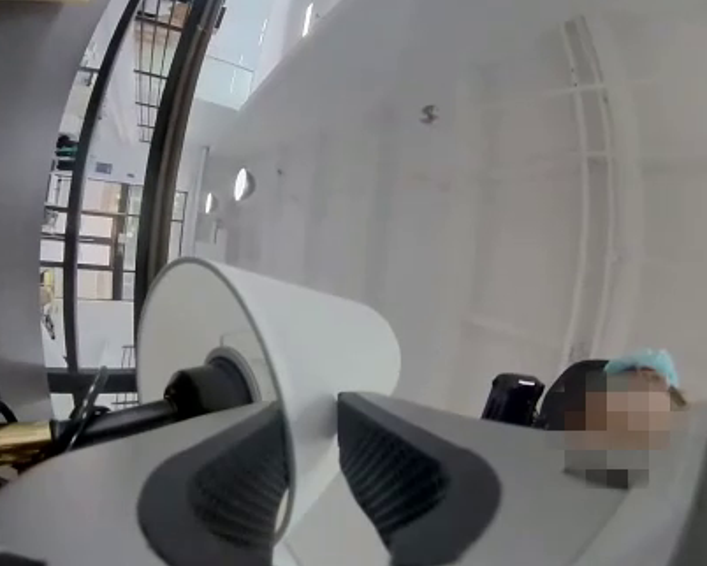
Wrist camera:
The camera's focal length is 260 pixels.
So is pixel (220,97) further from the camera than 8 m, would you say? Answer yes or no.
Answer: no
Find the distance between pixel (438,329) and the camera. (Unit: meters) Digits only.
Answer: 2.89
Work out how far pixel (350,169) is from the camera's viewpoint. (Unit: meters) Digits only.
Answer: 3.91
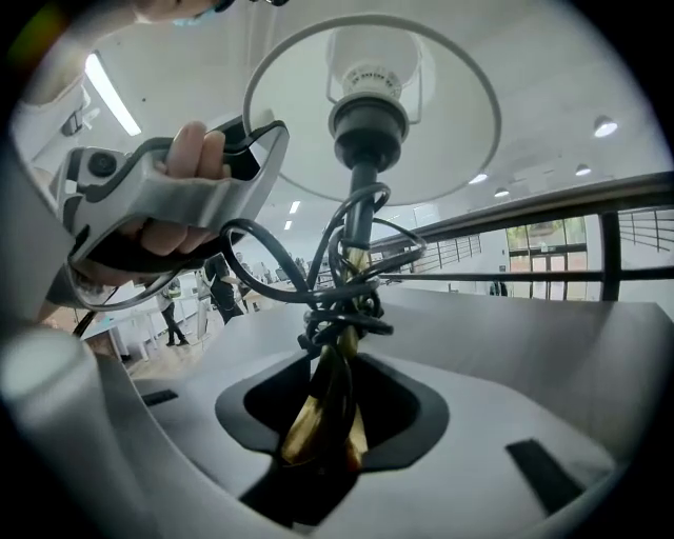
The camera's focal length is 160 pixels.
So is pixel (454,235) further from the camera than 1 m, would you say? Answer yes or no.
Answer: no
